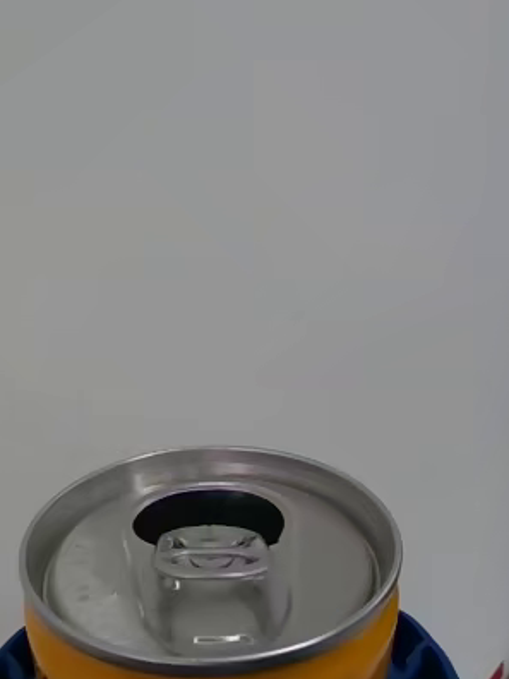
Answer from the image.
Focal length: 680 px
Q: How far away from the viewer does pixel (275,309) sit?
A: 0.293 meters from the camera.
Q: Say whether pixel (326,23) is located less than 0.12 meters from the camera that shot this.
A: No.
